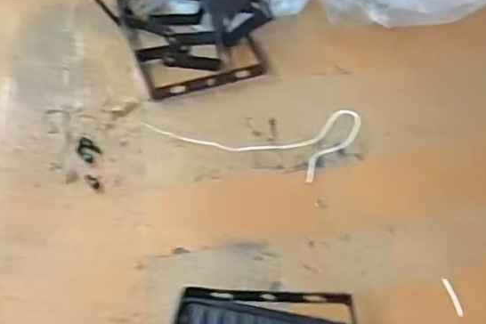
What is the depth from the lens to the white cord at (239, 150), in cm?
47.8
